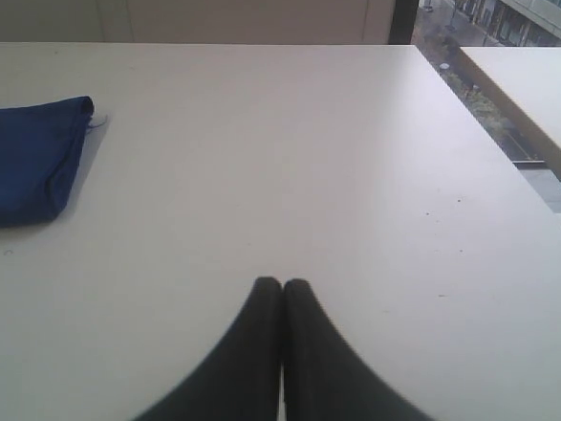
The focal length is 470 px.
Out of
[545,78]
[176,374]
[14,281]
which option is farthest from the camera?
[545,78]

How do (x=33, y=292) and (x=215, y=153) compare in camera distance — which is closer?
(x=33, y=292)

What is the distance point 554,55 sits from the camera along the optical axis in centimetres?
68.5

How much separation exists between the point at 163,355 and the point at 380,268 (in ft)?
0.525

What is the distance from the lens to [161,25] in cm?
99.4

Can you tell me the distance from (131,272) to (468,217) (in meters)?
0.269

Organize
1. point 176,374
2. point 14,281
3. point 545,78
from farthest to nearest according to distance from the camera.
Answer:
point 545,78
point 14,281
point 176,374

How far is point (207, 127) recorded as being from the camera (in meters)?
0.500

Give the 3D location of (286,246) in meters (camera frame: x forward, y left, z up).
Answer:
(0.361, -0.004, -0.027)

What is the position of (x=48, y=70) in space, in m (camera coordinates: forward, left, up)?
(0.607, 0.300, 0.181)

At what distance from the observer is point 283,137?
48.7 cm

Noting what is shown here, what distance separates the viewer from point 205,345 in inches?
11.48

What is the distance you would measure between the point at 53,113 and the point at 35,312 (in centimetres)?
23.9

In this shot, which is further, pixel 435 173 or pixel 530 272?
pixel 435 173

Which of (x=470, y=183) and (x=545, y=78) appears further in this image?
(x=545, y=78)

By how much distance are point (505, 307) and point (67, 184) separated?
35.0cm

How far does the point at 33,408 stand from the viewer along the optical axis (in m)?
0.260

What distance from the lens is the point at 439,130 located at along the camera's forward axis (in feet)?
1.657

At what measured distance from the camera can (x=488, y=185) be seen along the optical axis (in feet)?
1.406

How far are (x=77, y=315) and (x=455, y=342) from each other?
239mm

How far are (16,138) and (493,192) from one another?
0.441m

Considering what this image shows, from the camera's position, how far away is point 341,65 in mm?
642

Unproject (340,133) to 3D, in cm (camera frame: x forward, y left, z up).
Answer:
(49.7, -6.4, 8.2)
